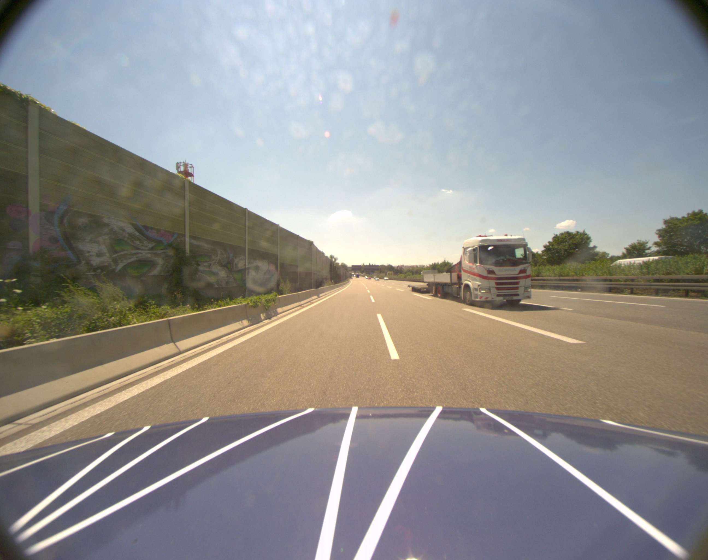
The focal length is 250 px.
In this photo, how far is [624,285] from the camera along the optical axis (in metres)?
15.5

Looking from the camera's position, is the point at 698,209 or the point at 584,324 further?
the point at 698,209

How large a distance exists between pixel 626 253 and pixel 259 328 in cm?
5291

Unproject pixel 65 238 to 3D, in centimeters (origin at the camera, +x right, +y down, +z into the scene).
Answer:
(-665, -102, 571)

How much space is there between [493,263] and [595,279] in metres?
10.3

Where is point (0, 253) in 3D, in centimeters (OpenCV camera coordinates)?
(-674, -55, 472)

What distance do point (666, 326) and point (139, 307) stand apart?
14.7 metres

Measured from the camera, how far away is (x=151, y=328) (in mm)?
6039

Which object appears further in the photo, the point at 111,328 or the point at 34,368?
the point at 111,328

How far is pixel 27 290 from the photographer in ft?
16.4

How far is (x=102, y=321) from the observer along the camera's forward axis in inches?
186

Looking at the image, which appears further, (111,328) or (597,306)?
(597,306)

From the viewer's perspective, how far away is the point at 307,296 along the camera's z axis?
60.5 ft

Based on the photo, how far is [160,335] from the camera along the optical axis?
527cm

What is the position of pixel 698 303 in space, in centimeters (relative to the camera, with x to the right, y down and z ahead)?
(1553, 93, 1126)

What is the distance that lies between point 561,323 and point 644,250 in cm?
4589

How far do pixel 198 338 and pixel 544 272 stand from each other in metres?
27.4

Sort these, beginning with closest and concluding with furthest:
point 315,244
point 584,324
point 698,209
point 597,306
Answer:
point 584,324 < point 597,306 < point 315,244 < point 698,209

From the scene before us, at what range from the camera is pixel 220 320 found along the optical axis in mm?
7418

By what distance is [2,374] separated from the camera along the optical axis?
299 centimetres

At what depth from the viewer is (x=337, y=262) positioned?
198ft

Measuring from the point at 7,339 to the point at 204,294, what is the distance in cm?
621

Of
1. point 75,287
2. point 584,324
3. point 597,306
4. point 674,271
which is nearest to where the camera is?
point 75,287
